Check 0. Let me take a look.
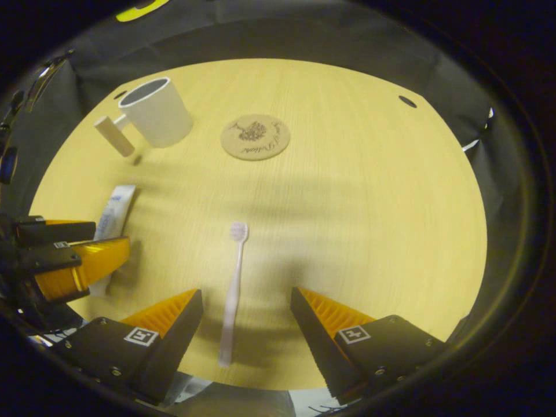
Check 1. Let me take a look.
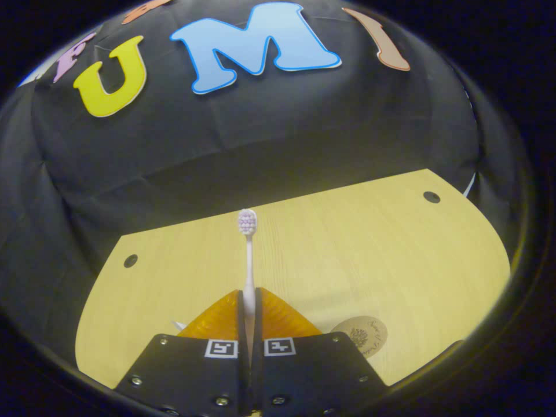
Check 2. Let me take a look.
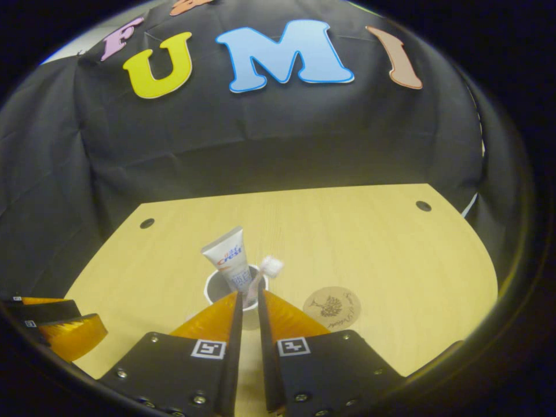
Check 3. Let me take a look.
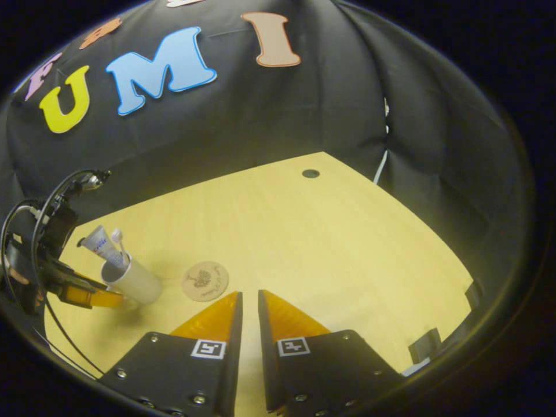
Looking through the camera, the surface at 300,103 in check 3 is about 528 millimetres away.
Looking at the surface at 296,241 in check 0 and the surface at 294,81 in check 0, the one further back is the surface at 294,81 in check 0.
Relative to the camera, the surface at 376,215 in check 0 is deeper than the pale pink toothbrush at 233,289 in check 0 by 38 millimetres.
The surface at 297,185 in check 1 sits 513 millimetres from the camera.
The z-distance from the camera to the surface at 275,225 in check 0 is 178 millimetres.
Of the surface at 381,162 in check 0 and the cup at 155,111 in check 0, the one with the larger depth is the surface at 381,162 in check 0.
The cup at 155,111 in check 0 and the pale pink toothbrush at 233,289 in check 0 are 232 millimetres apart.
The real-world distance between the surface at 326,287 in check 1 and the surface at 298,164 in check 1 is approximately 336 millimetres.
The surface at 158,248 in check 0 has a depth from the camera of 163 millimetres.
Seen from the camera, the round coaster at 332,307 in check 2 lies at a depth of 239 millimetres.
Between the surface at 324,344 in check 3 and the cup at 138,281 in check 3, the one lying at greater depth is the cup at 138,281 in check 3.
